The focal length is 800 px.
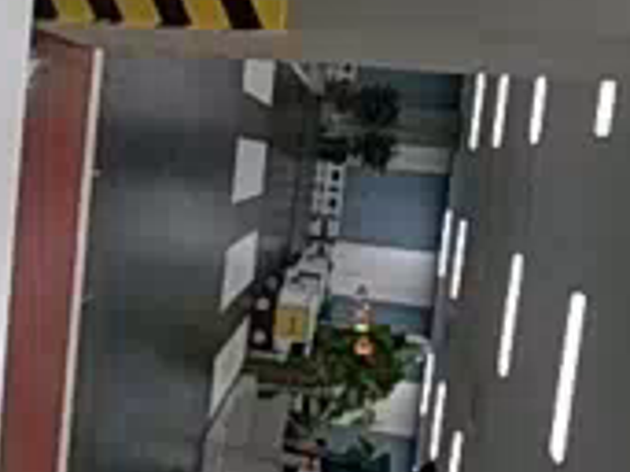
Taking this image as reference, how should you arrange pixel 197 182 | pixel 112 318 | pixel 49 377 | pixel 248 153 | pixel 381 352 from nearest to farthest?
pixel 49 377, pixel 112 318, pixel 197 182, pixel 248 153, pixel 381 352

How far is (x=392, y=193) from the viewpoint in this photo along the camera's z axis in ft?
41.986

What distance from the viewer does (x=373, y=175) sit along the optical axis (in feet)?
42.020

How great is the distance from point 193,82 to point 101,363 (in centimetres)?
191.9

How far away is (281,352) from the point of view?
8.947 meters

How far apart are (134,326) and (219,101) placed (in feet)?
7.210

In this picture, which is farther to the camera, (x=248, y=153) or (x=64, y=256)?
(x=248, y=153)

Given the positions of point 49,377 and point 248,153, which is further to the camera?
point 248,153

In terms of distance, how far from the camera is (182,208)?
4749mm

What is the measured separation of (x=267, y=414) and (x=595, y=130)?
4.824m

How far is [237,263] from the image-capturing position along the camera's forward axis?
23.844ft

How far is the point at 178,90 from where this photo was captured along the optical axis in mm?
4355

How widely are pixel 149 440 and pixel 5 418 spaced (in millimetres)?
2176

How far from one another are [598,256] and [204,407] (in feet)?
10.138

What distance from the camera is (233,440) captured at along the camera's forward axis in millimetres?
7814

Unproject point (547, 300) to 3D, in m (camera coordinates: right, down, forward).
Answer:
(1.946, 0.552, 7.555)

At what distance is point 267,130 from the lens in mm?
8303

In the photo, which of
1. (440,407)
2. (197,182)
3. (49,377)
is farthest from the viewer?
(440,407)

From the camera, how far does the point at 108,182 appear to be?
3.290 metres

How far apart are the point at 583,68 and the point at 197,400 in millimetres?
4297

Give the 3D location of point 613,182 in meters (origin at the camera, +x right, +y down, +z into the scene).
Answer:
(2.016, -0.382, 6.108)

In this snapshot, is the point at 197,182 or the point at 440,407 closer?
the point at 197,182

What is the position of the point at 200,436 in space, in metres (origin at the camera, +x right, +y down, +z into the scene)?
(-0.918, 1.590, 6.333)
